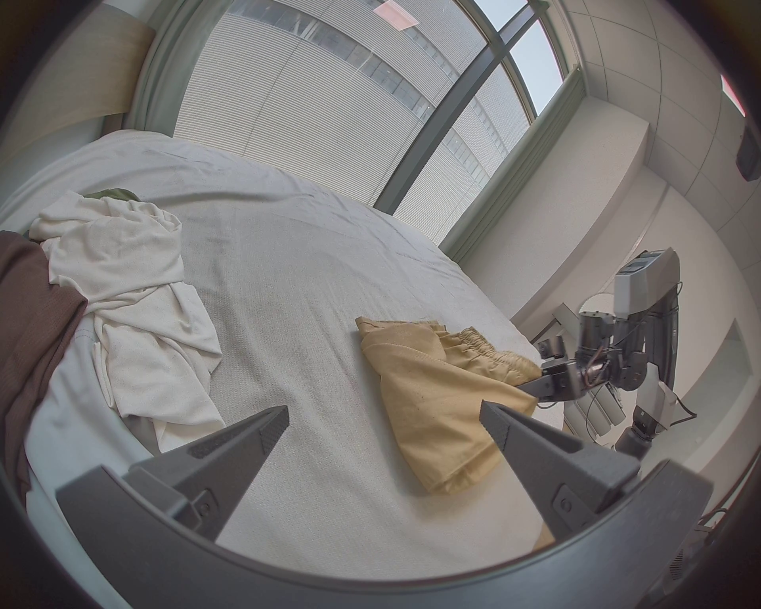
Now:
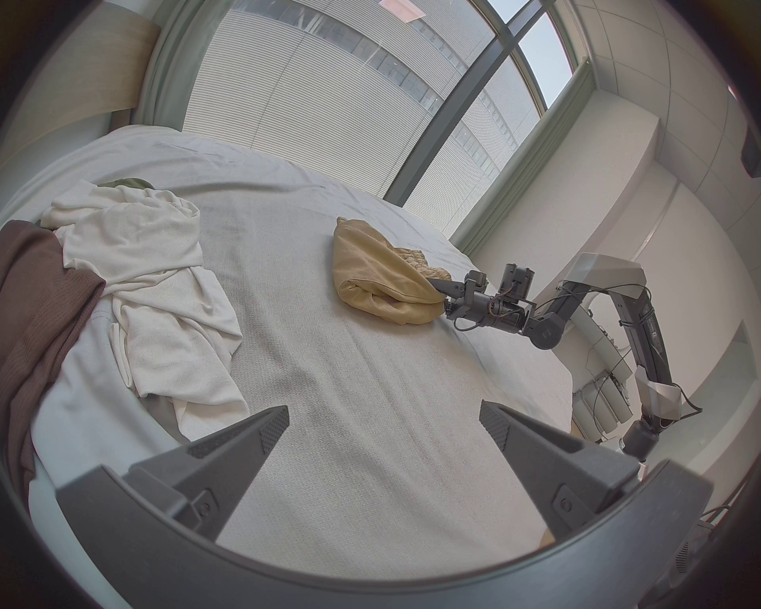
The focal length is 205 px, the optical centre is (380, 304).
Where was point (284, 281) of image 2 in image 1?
[266, 295]
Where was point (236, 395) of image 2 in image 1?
[215, 415]
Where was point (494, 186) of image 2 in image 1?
[484, 193]
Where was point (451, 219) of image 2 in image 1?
[442, 226]
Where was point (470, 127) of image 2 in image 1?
[460, 134]
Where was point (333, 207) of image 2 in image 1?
[321, 216]
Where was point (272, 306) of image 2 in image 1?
[252, 322]
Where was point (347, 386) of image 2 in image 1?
[327, 404]
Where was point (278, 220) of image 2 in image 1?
[263, 230]
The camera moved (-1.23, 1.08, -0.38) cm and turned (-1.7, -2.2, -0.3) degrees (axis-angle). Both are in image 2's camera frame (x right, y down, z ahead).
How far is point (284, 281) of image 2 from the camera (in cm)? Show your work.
Same point in image 1: (266, 295)
Lens distortion: too large to triangulate
Depth by eye: about 25.7 cm
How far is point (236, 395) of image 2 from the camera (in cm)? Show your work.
Same point in image 1: (215, 415)
Lens distortion: too large to triangulate
Depth by eye: about 12.7 cm
